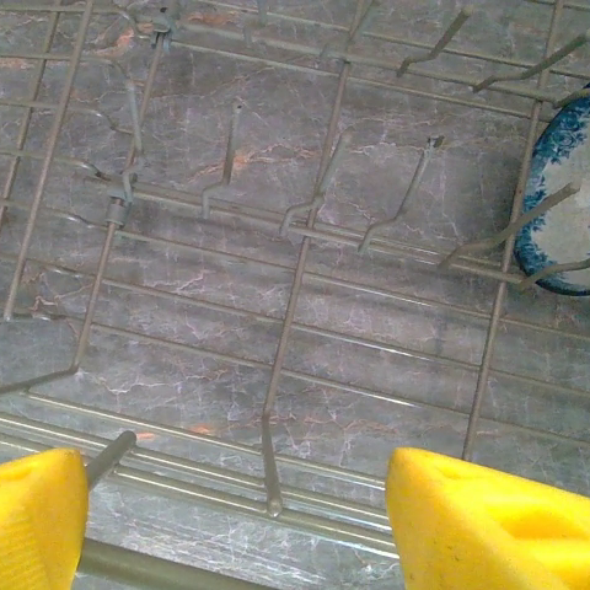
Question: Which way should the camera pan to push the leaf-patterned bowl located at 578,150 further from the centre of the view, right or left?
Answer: left

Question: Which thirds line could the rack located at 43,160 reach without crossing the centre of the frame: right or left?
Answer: left

